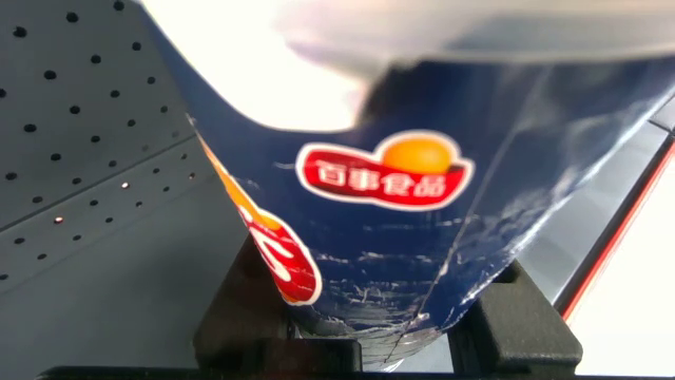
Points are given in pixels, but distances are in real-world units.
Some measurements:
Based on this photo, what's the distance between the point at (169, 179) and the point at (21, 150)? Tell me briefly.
10.5 cm or so.
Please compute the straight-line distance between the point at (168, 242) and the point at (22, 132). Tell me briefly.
13.1 cm
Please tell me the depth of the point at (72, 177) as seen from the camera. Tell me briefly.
Close to 24.6 cm.
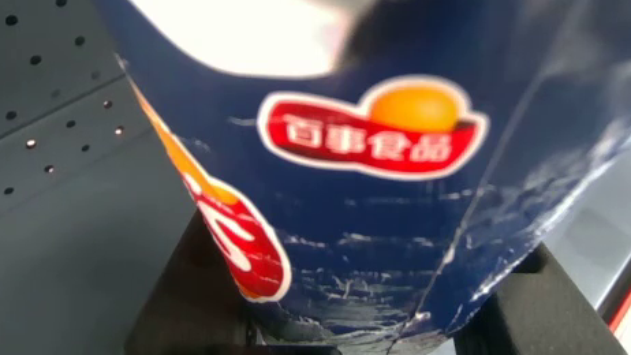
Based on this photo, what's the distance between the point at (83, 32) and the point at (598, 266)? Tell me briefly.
34.9 cm or so.
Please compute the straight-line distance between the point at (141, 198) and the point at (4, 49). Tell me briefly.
12.2 cm
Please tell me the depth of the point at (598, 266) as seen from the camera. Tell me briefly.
Close to 28.9 cm.
